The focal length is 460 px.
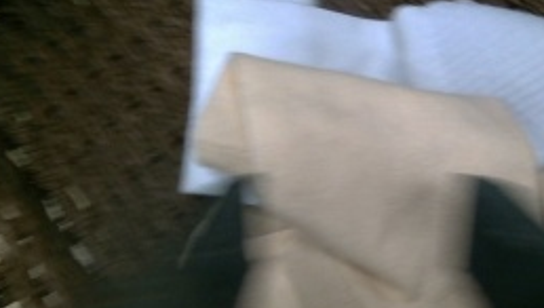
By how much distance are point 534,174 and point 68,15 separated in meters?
0.206

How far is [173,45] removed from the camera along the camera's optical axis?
0.203m

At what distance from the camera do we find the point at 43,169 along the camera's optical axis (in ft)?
0.685

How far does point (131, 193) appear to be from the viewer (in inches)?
7.68

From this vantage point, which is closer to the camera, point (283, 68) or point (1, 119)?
point (283, 68)

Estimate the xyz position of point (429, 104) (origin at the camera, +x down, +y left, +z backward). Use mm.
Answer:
(-13, -41, -118)

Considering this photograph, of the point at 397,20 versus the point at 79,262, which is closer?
the point at 397,20

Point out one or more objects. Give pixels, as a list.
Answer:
- beige cloth (367, 190)

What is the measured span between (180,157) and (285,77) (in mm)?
79

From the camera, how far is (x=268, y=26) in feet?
0.589

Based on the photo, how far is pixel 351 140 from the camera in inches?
4.38

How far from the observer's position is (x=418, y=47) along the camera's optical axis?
0.158m

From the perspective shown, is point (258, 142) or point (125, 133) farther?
point (125, 133)

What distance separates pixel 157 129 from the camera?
0.198 m

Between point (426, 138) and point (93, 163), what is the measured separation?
0.147m

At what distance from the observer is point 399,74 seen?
0.540 feet

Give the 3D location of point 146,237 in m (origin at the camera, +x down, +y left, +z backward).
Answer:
(0.034, 0.050, -0.189)

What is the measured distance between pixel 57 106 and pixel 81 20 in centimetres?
4.1
